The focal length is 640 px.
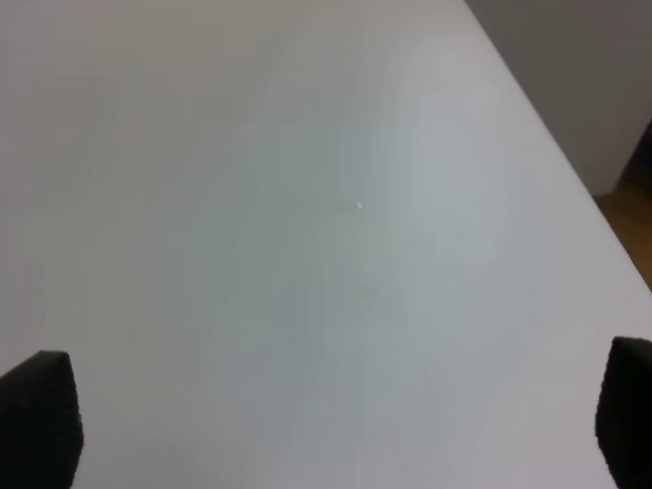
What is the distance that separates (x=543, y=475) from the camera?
0.33 metres

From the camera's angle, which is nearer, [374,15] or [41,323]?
[41,323]

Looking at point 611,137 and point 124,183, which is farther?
point 611,137

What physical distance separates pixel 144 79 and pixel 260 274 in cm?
21.9

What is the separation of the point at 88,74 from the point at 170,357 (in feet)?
0.91

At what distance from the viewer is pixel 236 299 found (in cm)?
39.4

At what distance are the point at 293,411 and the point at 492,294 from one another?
0.466ft

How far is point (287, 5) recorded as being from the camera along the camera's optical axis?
1.911ft

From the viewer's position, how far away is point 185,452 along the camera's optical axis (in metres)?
0.34

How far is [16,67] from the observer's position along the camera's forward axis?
20.89 inches

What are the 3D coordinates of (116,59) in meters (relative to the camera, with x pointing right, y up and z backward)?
(-0.174, 0.154, -0.536)

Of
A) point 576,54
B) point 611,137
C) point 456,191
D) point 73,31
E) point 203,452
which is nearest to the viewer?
point 203,452

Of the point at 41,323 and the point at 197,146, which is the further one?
the point at 197,146

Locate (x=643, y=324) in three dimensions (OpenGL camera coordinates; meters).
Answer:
(0.187, -0.047, -0.381)

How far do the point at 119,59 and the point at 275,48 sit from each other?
0.13 meters

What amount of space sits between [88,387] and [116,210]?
130 mm

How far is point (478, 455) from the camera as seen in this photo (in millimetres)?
335

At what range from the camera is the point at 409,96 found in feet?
1.67

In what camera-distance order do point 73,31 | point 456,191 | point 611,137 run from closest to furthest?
point 456,191
point 73,31
point 611,137

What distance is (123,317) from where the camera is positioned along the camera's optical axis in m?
0.39

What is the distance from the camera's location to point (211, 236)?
0.42 m

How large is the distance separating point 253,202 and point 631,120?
37.68 inches

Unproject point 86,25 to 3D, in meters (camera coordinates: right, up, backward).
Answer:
(-0.210, 0.192, -0.565)
